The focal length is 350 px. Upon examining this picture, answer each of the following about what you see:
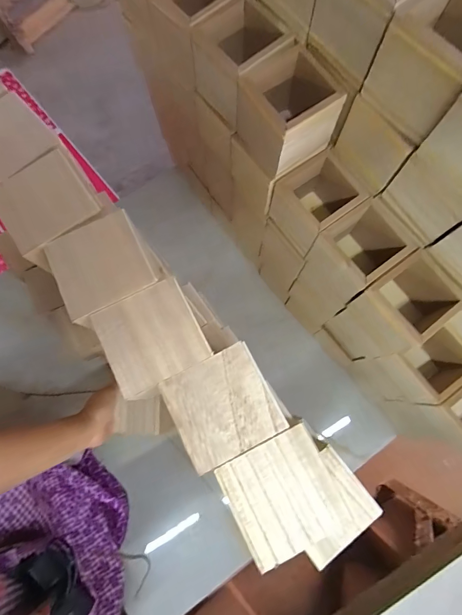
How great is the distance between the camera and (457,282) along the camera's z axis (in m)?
0.439

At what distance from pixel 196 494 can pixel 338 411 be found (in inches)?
13.60

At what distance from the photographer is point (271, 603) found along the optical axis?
1135 millimetres

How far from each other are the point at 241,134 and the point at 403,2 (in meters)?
0.215

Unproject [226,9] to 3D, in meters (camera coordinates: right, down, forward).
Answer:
(-0.005, -0.360, 0.423)

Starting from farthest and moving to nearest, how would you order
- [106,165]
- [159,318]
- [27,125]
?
[106,165], [27,125], [159,318]

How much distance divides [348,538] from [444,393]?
0.813 feet

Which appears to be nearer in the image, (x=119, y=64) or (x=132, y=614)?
(x=132, y=614)

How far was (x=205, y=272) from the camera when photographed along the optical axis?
2.824 feet

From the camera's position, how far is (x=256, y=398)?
1.030 feet

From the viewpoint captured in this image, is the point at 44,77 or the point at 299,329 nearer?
the point at 299,329

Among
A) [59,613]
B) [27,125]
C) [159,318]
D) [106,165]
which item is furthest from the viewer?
[106,165]

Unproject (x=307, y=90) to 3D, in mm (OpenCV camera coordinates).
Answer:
(99, -282, 455)

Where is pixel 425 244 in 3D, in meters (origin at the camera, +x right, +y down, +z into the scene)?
(0.250, -0.081, 0.450)

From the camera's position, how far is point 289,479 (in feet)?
0.987

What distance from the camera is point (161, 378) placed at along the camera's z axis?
31.9 cm

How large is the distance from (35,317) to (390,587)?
0.815 m

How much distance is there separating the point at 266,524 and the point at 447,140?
1.326 feet

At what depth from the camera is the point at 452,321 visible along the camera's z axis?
476 mm

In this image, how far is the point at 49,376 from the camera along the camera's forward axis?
0.778m

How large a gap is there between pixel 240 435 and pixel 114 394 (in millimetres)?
354

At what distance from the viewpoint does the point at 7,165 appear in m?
0.373

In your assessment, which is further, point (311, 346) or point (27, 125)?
point (311, 346)
